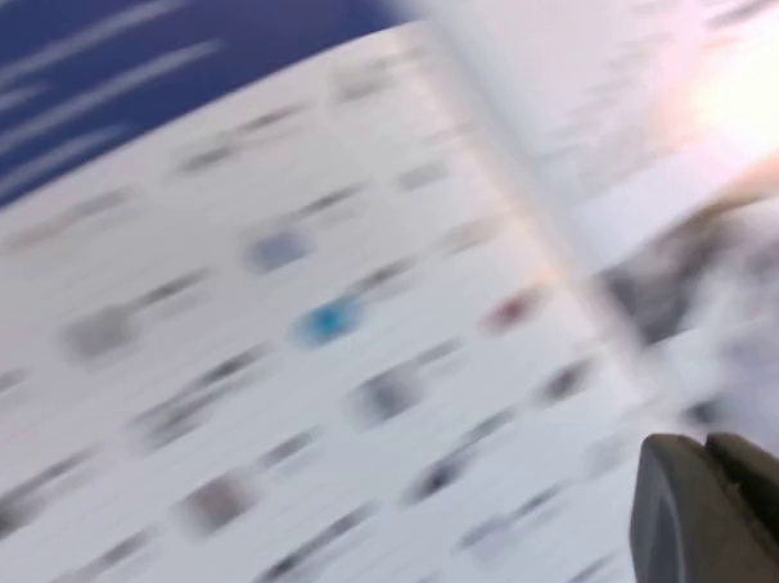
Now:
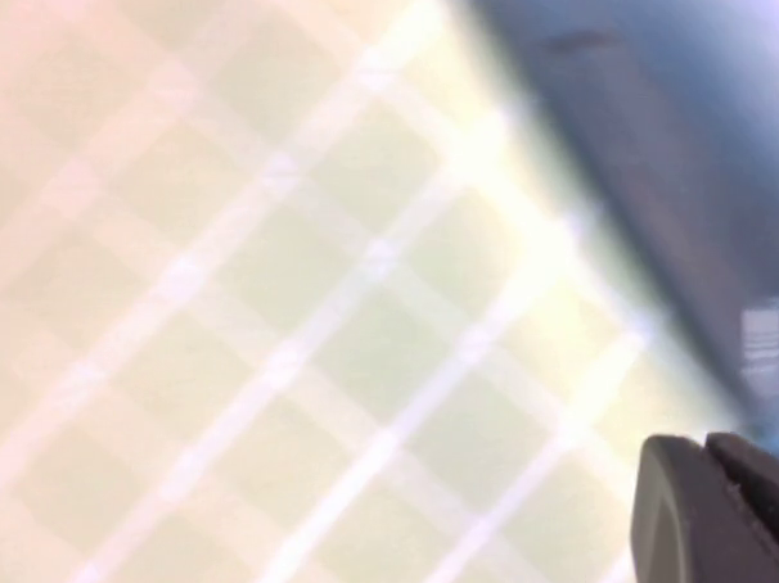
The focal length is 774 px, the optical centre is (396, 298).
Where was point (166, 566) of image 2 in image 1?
out of view
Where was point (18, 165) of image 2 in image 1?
out of view
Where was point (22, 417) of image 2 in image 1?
out of view
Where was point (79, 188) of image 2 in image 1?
out of view
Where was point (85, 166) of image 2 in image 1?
out of view
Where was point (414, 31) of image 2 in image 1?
out of view
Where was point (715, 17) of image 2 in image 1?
out of view
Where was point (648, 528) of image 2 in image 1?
on the gripper
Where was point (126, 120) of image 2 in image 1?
out of view
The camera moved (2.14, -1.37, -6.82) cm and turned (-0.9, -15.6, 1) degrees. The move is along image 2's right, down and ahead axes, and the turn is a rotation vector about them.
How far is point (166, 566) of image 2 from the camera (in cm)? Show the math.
In image 1: out of view, so can't triangulate
Estimated depth ≈ 26.8 cm
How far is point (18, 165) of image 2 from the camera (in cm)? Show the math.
In image 1: out of view, so can't triangulate
Estimated depth ≈ 27.4 cm
